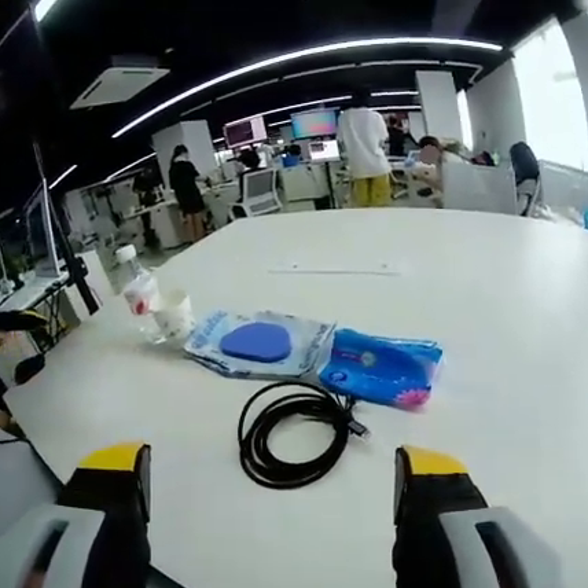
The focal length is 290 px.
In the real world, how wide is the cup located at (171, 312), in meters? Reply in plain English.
Width-wise, the cup located at (171, 312) comes in at 0.059 m.
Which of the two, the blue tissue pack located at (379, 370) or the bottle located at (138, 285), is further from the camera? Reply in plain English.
When the blue tissue pack located at (379, 370) and the bottle located at (138, 285) are compared by camera distance, the farther is the bottle.
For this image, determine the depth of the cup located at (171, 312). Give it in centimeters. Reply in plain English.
The cup located at (171, 312) lies at roughly 41.5 cm from the camera.
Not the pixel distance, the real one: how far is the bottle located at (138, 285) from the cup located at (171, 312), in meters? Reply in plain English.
Straight-line distance, the bottle located at (138, 285) to the cup located at (171, 312): 0.084 m.
